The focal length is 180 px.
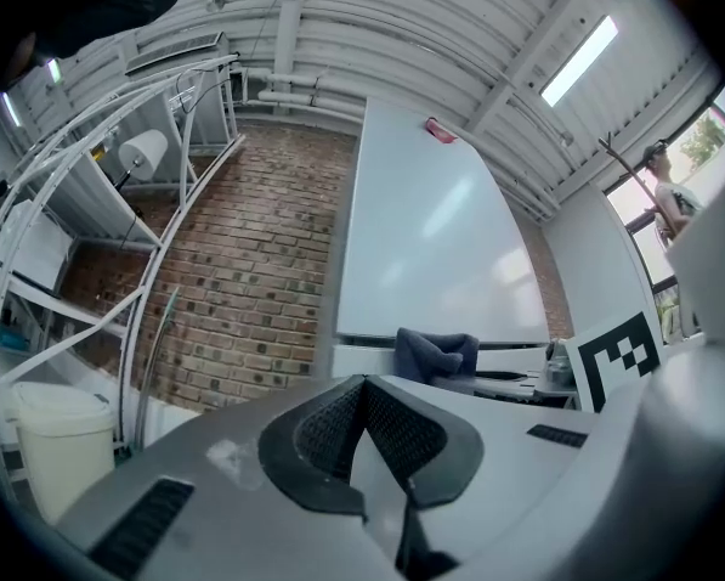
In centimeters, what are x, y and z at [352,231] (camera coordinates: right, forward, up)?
(-1.3, 23.7, 7.8)

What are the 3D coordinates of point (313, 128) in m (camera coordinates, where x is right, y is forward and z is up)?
(-0.445, 1.323, 1.489)

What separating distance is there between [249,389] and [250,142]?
166.0 centimetres

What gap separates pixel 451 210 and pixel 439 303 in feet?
0.707

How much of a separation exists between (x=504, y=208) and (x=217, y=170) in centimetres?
157.2

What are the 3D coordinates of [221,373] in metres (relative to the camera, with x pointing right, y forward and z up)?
(-0.567, 0.601, -0.340)

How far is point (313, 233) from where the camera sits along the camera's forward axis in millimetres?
940

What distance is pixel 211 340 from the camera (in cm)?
62.9

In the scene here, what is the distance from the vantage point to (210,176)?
2.557 feet

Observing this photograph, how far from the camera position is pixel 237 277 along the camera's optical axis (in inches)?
29.50

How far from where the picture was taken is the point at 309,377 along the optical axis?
2.307 feet

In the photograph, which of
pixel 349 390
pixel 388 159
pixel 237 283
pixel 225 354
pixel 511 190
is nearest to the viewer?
pixel 349 390

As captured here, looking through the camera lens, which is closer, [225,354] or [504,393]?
[504,393]

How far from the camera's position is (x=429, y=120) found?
51.2cm

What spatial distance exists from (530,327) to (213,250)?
1203 millimetres

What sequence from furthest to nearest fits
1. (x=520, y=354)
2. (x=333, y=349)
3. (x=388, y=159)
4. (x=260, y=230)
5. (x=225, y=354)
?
1. (x=260, y=230)
2. (x=225, y=354)
3. (x=388, y=159)
4. (x=520, y=354)
5. (x=333, y=349)

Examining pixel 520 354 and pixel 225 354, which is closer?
pixel 520 354

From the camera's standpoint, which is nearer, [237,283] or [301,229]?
[237,283]

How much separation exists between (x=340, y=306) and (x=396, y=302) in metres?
0.068

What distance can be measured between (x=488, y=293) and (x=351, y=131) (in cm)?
190.9

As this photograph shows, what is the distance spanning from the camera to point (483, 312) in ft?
0.849

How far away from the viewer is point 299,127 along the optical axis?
1.280 meters

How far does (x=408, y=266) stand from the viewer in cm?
24.3
